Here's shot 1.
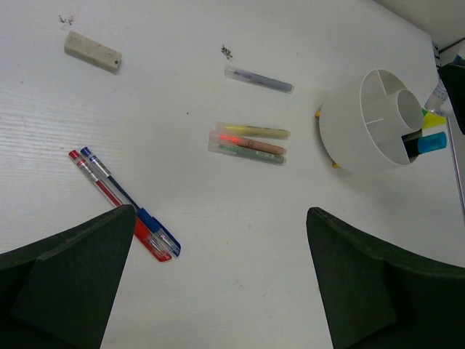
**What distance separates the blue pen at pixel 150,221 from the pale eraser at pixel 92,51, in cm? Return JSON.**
{"answer_cm": 19.2}

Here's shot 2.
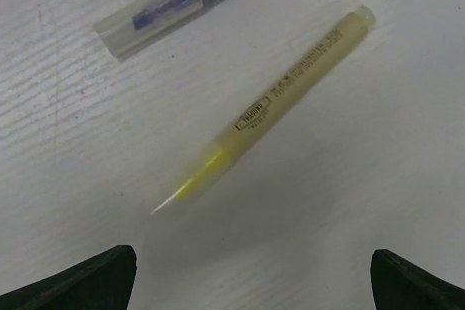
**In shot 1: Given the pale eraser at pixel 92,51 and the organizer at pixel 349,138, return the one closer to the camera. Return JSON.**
{"answer": "pale eraser"}

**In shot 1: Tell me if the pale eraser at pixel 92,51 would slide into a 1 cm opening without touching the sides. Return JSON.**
{"answer": false}

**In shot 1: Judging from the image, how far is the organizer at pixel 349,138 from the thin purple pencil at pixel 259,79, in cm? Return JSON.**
{"answer_cm": 15.2}

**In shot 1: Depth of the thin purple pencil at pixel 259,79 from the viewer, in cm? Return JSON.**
{"answer_cm": 41.2}

